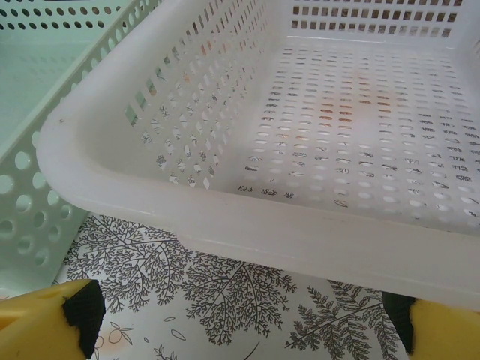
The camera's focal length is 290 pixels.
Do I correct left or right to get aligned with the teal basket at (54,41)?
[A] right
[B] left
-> B
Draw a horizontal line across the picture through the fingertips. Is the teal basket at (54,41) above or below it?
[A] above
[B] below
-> A
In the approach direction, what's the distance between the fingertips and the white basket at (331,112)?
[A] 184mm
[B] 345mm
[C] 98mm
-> A
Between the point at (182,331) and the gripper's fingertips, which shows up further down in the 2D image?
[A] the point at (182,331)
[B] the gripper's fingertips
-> A
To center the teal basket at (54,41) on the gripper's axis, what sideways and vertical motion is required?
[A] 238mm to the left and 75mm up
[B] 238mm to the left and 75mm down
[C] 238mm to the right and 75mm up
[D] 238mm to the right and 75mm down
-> A
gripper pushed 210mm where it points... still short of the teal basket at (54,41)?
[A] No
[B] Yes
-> B
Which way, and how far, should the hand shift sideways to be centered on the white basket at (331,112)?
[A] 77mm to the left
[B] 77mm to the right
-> B
